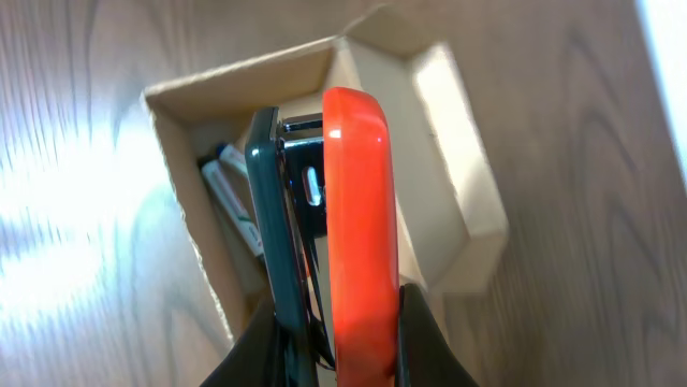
- What's the distance to the surface at x=320, y=36 from the camera position? (Unit: centimeters) Answer in a sentence.
- The depth at the surface at x=320, y=36 is 35.0cm.
- What's the distance from my viewpoint to the surface at x=528, y=87? (Unit: centimeters) Answer in a sentence.
- Along the camera's viewing axis, the surface at x=528, y=87 is 38.5cm out.
- Camera-to-surface at x=657, y=289 range? (Unit: centimeters) Answer in a sentence.
- Relative to the camera, the surface at x=657, y=289 sits at a depth of 39.7cm.
- What's the as-the-crow-flies distance from the surface at x=320, y=36 to the surface at x=117, y=261? (Unit: centimeters) Answer in a sentence.
- Taking depth into account, the surface at x=320, y=36 and the surface at x=117, y=261 are 28.5cm apart.
